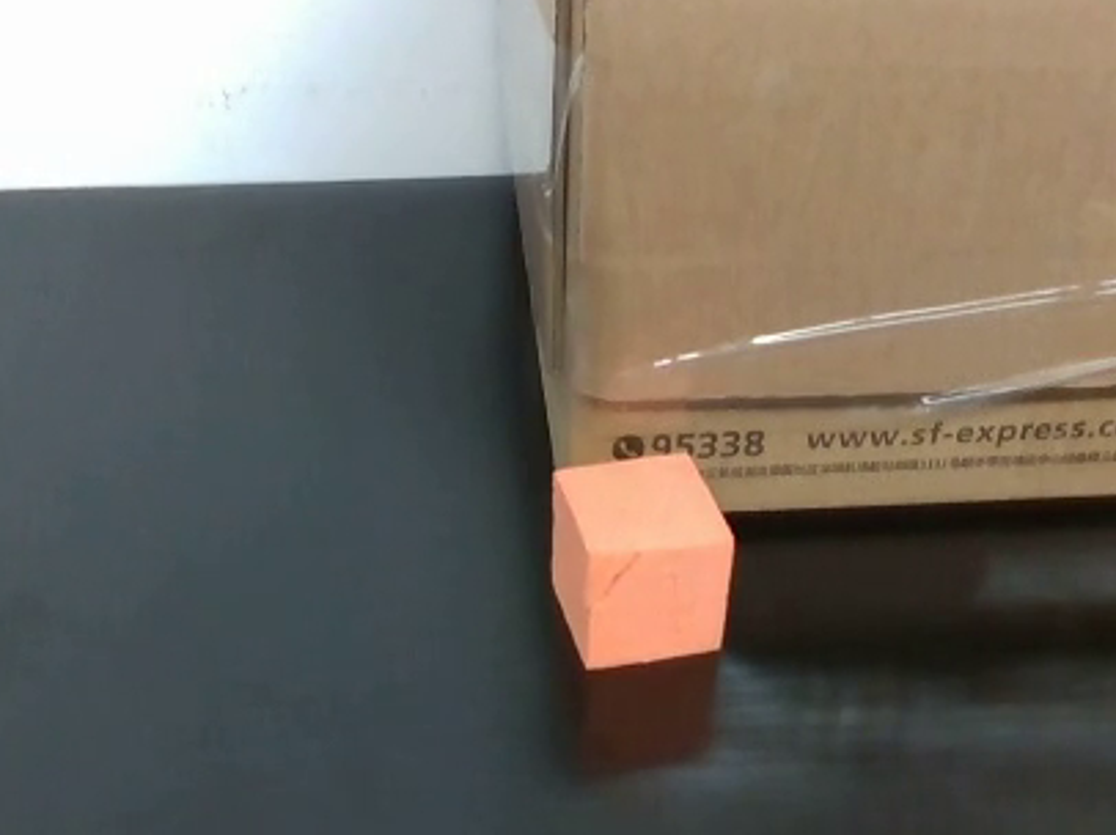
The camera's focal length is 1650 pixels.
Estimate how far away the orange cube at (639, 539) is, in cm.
41.4
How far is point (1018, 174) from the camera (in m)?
0.381
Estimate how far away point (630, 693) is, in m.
0.404
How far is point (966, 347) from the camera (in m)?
0.413
